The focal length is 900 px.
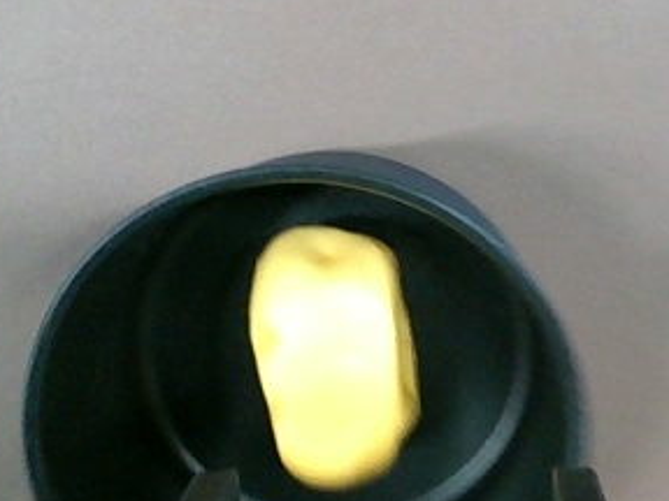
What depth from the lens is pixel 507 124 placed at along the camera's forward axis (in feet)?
1.092

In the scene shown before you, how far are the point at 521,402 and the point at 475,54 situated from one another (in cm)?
13.7

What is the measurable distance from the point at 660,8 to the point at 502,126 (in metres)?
0.074

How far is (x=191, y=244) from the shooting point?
0.354m

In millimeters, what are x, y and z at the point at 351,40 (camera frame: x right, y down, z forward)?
(7, -79, 334)

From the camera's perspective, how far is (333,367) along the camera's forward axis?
307 millimetres

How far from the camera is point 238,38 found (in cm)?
33.9

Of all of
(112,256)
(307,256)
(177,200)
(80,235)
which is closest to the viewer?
(177,200)

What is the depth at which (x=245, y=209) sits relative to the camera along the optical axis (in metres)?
0.349

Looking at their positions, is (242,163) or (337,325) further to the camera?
(242,163)

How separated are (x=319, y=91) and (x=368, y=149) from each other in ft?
0.093

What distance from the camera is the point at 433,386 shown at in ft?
1.175

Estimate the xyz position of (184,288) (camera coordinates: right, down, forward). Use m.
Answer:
(-0.056, 0.014, 0.359)

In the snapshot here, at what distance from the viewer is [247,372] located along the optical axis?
36.4 centimetres

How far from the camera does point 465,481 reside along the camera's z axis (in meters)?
0.359

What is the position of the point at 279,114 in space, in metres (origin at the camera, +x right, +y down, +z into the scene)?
(-0.020, -0.052, 0.343)

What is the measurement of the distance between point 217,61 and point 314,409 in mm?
134

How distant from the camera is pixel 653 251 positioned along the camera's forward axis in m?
0.336

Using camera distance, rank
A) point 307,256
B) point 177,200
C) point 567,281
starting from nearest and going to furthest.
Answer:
1. point 177,200
2. point 307,256
3. point 567,281

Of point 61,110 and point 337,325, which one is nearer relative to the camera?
point 337,325

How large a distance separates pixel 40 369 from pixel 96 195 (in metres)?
0.095

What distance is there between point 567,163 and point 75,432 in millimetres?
197
